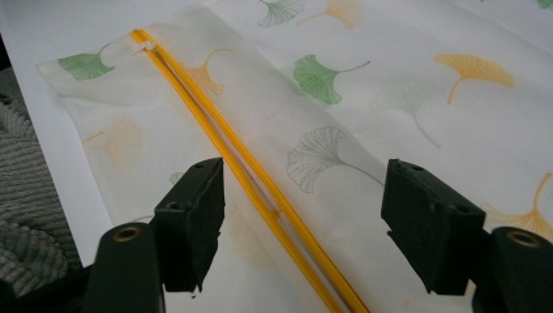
Question: Looking at this photo, what's the depth of the spot at pixel (150, 121)? (Unit: cm) Tell me briefly.
Answer: 21.4 cm, roughly.

Question: The spot at pixel (245, 84) and the spot at pixel (356, 202): which is further from the camera? Tell me briefly.
Answer: My answer is the spot at pixel (245, 84).

Question: Tell me the distance from the viewpoint to the spot at pixel (183, 198). (Unit: cm) Tell me briefly.
Answer: Around 7.4 cm.

Question: Between the spot at pixel (150, 121) and the spot at pixel (403, 138), how far is it? (Unit: cm) Tell me briefly.
Answer: Roughly 18.3 cm.

Question: How far does the spot at pixel (403, 138) lie from the point of view of this shot? (Unit: cm) Tell me briefly.
Answer: Roughly 19.0 cm.

Question: Where along the depth axis is the spot at pixel (154, 65), counting from the camera? (Unit: cm) Tell me briefly.
Answer: 24.5 cm.

